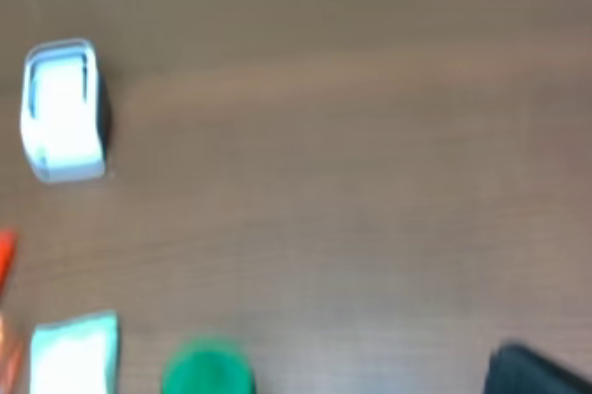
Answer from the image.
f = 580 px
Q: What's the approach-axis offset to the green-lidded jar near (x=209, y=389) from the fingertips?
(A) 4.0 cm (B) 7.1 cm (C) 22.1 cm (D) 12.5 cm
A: (C)
